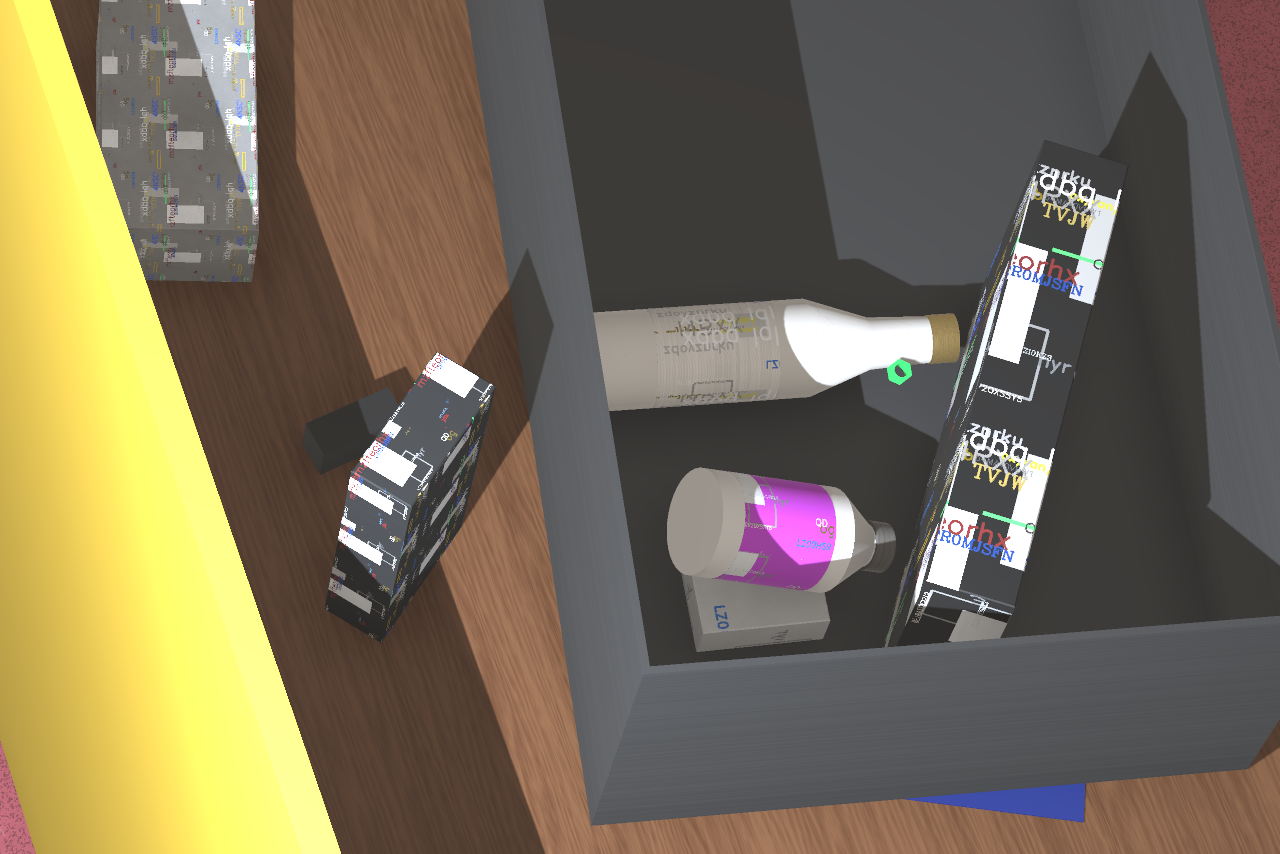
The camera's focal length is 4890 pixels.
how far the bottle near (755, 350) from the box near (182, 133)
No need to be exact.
0.4m
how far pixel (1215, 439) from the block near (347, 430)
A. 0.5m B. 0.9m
A
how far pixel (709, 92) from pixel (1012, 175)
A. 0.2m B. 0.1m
A
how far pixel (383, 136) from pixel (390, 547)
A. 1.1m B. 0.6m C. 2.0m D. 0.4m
D
